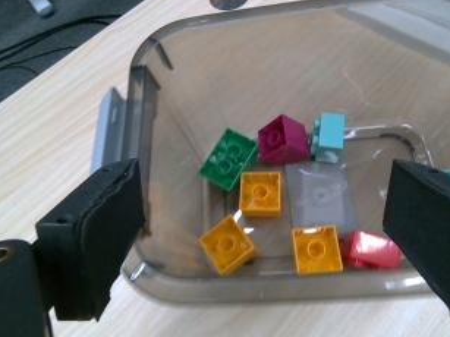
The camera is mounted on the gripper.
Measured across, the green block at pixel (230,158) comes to 0.03 metres.
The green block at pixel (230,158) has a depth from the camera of 0.27 metres.
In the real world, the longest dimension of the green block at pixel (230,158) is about 0.05 metres.
